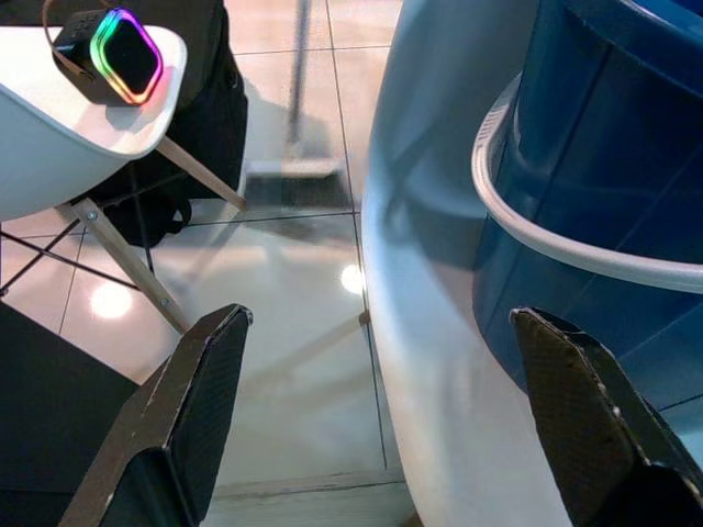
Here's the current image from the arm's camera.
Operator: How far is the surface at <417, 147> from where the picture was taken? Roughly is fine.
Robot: around 425 millimetres
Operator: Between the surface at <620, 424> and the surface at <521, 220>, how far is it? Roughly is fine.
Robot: around 224 millimetres
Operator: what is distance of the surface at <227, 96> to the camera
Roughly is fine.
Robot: around 1007 millimetres
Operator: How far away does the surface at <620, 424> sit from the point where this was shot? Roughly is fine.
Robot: around 69 millimetres
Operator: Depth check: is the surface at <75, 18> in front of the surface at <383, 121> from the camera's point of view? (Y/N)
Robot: N
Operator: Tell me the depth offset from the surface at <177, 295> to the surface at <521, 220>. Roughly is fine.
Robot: around -647 millimetres
